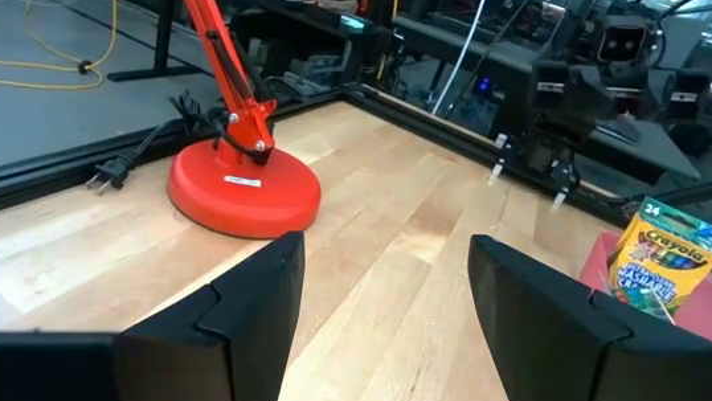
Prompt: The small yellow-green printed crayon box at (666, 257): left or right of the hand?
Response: Right, judging by the image.

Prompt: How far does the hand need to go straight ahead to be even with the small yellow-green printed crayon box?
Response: Looks like 26.8 centimeters.

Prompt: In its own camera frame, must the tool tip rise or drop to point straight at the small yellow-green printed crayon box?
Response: Camera frame says down.

